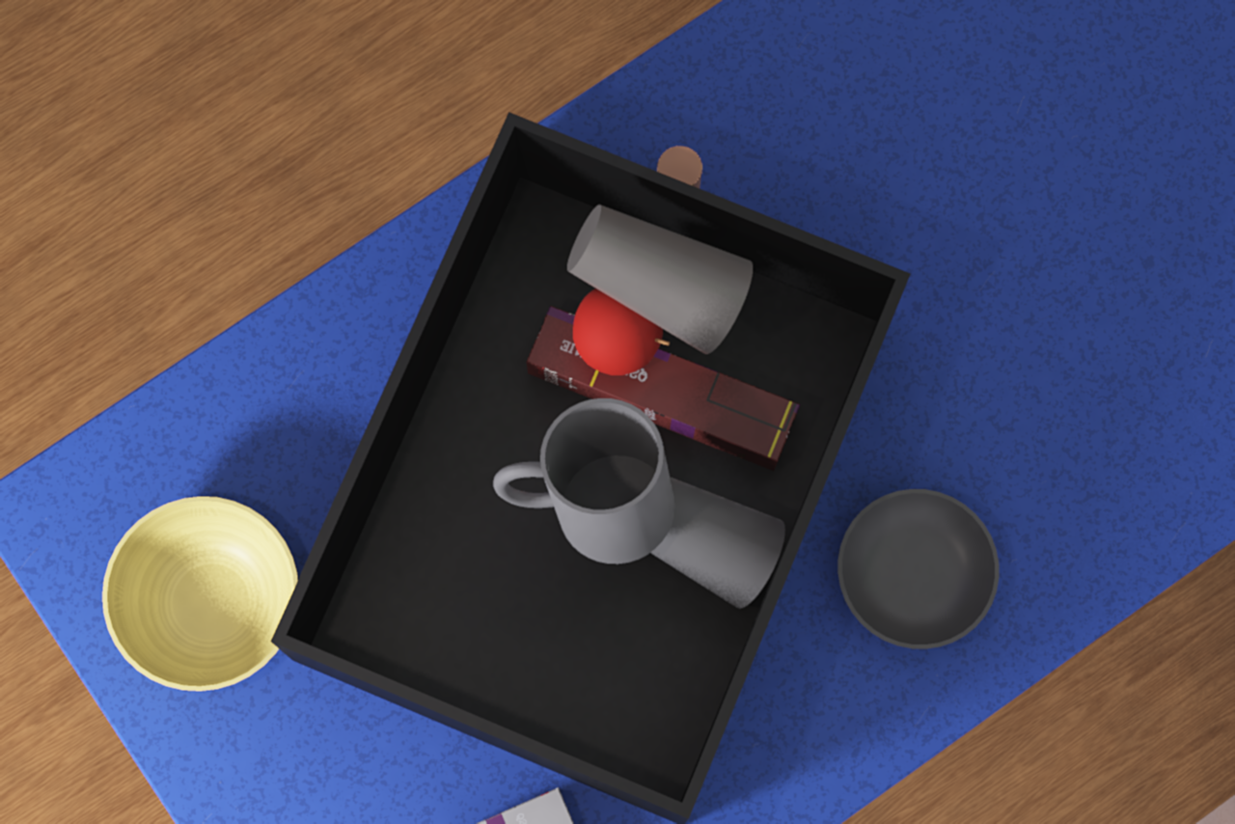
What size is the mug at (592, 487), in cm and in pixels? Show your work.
Actual size ≈ 9.5 cm
Opposite edges: (563, 530), (644, 414)
Apparent size = √((644 − 563)² + (530 − 414)²) = 141 px
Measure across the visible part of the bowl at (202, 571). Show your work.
Actual size ≈ 13.5 cm
Opposite edges: (171, 686), (222, 499)
Apparent size = √((222 − 171)² + (686 − 499)²) = 194 px
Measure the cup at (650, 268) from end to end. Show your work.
Actual size ≈ 12.0 cm
Opposite edges: (579, 233), (738, 313)
Apparent size = √((738 − 579)² + (313 − 233)²) = 178 px
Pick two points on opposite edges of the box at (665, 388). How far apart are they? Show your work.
Actual size ≈ 19.2 cm
Opposite edges: (537, 338), (787, 437)
Apparent size = √((787 − 537)² + (437 − 338)²) = 269 px
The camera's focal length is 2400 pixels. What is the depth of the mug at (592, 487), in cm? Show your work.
Depth = focal length × actual size / apparent size = 2400 × 9.5 / 141 = 161.7 cm
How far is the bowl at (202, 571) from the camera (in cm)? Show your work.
Depth = focal length × actual size / apparent size = 2400 × 13.5 / 194 = 167.0 cm
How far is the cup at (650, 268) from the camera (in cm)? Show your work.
Depth = focal length × actual size / apparent size = 2400 × 12.0 / 178 = 161.8 cm
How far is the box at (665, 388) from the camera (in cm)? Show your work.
Depth = focal length × actual size / apparent size = 2400 × 19.2 / 269 = 171.3 cm
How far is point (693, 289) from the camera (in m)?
1.613
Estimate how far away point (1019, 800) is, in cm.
237.6
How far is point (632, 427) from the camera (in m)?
1.589
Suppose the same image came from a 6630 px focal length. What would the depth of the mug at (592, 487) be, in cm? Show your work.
Depth = focal length × actual size / apparent size = 6630 × 9.5 / 141 = 446.7 cm
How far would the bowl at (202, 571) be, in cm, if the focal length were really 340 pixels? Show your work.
Depth = focal length × actual size / apparent size = 340 × 13.5 / 194 = 23.7 cm
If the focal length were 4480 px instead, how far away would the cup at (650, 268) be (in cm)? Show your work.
Depth = focal length × actual size / apparent size = 4480 × 12.0 / 178 = 302.0 cm
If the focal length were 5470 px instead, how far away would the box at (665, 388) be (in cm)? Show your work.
Depth = focal length × actual size / apparent size = 5470 × 19.2 / 269 = 390.4 cm
